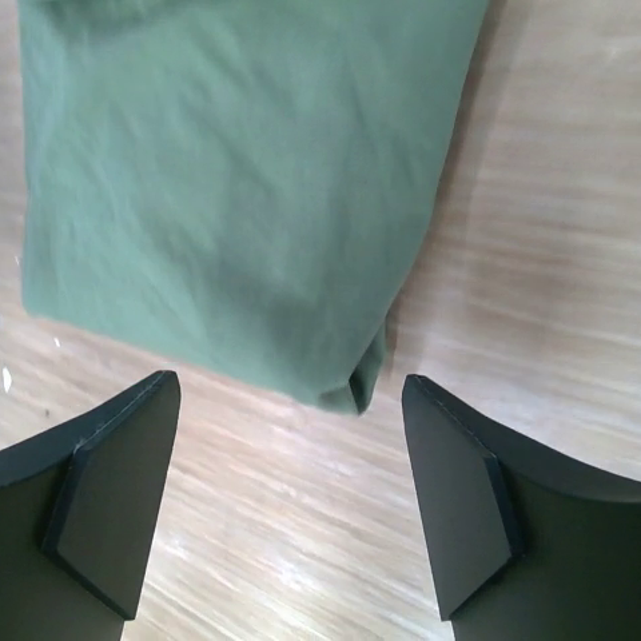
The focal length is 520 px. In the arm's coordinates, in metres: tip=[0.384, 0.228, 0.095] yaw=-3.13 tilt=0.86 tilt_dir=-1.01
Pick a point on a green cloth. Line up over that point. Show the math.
Green cloth: pixel (234, 156)
Spot straight below the gripper: (372, 344)
Error right in the picture: about -0.058 m
Error up in the picture: about 0.072 m
Picture right, in the arm's axes = (cos(yaw), sin(yaw)) = (cos(-3.13), sin(-3.13)) = (-1.000, -0.012)
Picture up, in the arm's axes = (-sin(yaw), cos(yaw)) = (0.012, -1.000)
Move = error right * picture right + error up * picture up = -0.058 * (-1.000, -0.012) + 0.072 * (0.012, -1.000) = (0.059, -0.071) m
Goal = tip + move = (0.384, 0.228) + (0.059, -0.071) = (0.443, 0.157) m
Length of the move = sqrt(0.059^2 + (-0.071)^2) = 0.092 m
Lined up before moving (within 0.02 m)? 0.092 >= 0.02, so no
